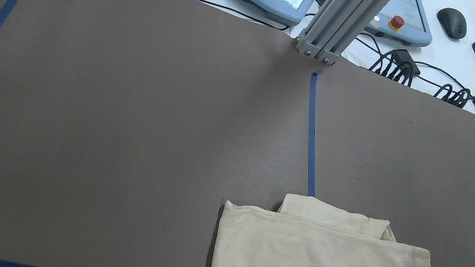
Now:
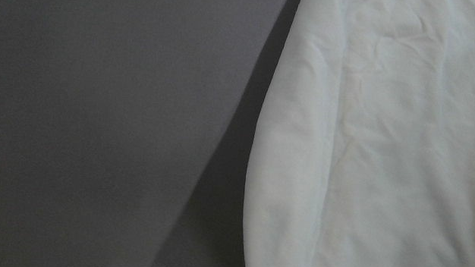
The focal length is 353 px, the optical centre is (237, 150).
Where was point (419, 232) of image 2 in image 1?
out of view
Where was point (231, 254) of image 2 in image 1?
out of view
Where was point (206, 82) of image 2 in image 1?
out of view
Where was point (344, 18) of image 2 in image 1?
out of view
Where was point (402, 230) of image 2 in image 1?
out of view
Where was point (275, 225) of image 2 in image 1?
out of view
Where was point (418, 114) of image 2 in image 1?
out of view
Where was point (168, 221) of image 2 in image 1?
out of view
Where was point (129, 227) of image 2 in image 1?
out of view
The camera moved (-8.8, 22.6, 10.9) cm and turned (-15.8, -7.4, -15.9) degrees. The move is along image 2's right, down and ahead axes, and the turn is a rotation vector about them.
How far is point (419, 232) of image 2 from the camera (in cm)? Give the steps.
In image 1: out of view, so can't triangulate
Depth by eye ≈ 23.8 cm
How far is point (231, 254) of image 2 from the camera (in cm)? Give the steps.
In image 1: out of view, so can't triangulate
Depth by eye ≈ 20.2 cm
